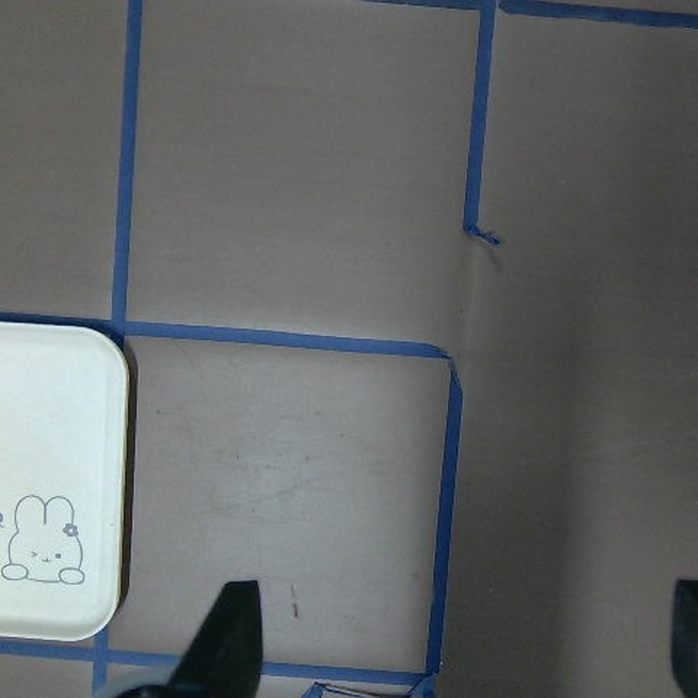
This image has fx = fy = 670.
[request] Is it a move to the right to line the TCP up with the tray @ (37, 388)? Yes or no?
[reply] no
[request] What's the remaining forward stroke to the tray?
[reply] 12.3 inches from the fingertips.
